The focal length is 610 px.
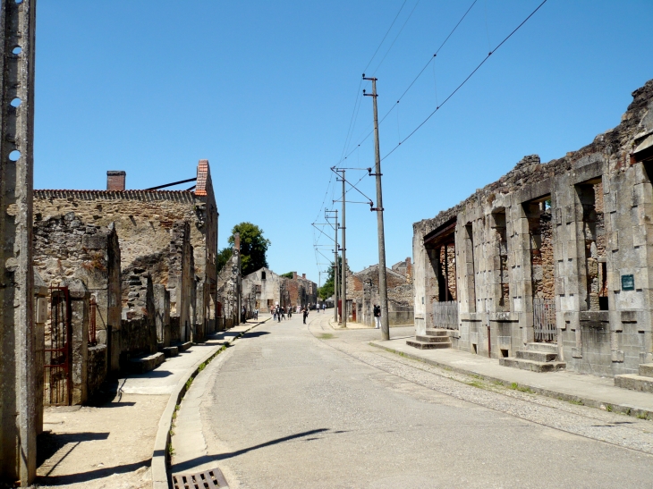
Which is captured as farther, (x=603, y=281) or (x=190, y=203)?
(x=190, y=203)

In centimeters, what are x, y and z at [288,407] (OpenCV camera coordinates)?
(-61, 260, 977)

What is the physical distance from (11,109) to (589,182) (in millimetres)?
11364

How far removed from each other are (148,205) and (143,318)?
16.6 metres

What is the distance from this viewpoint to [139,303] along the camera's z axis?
1689 centimetres

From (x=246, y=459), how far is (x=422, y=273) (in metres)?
18.9

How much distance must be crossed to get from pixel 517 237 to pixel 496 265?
189 centimetres

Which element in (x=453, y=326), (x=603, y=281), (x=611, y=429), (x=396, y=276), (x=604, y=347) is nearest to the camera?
(x=611, y=429)

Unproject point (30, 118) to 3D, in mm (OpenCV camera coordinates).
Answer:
(-2810, -1199, 5820)

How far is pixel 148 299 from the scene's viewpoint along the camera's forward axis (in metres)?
16.9

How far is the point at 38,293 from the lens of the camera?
309 inches

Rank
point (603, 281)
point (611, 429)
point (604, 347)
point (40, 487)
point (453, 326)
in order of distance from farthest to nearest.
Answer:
1. point (453, 326)
2. point (603, 281)
3. point (604, 347)
4. point (611, 429)
5. point (40, 487)

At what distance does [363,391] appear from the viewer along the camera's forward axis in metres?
11.4

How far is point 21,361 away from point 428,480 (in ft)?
12.6

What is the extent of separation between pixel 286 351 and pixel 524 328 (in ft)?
29.2

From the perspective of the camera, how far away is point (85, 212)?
3144cm

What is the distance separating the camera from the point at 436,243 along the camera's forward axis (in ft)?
79.5

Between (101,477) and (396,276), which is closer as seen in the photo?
(101,477)

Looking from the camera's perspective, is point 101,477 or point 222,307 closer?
point 101,477

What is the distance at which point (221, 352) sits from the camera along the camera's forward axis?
22.3 meters

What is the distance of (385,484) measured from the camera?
211 inches

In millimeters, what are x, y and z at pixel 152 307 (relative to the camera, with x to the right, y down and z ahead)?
(-4861, 1774, 17109)

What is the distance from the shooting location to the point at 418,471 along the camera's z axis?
225 inches
